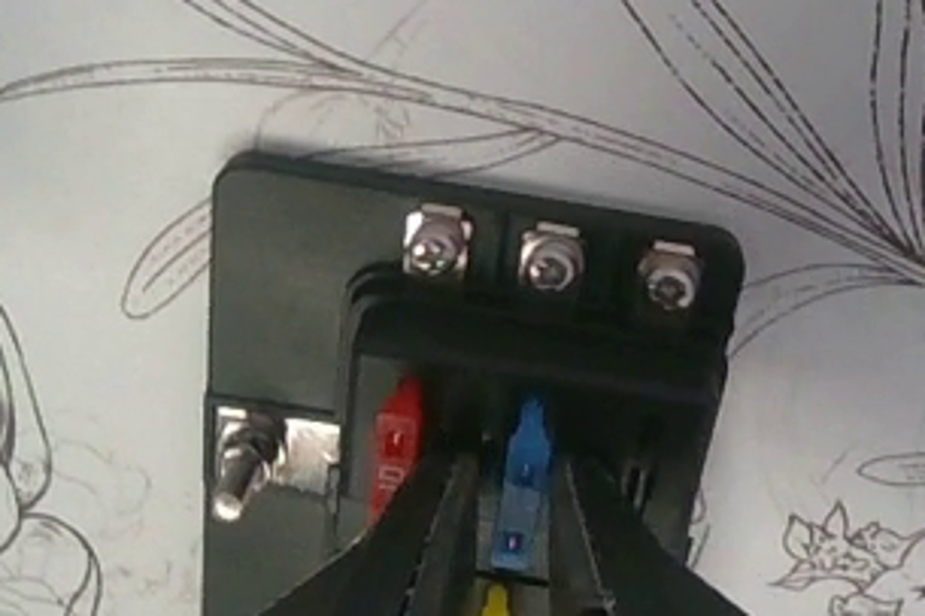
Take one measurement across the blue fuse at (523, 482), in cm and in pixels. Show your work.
Actual size ≈ 2.3 cm
Opposite edges: (510, 573), (536, 402)
Size in the image = √((536 - 510)² + (573 - 402)²) = 173 px
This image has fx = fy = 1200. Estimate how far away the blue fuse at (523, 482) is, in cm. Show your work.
Depth = focal length · actual size / size in the image = 1200 · 2.3 / 173 = 16.0 cm
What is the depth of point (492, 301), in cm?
15.9
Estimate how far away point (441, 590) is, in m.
0.10
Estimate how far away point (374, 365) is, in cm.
15.4
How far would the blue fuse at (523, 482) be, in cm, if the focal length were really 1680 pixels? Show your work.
Depth = focal length · actual size / size in the image = 1680 · 2.3 / 173 = 22.3 cm
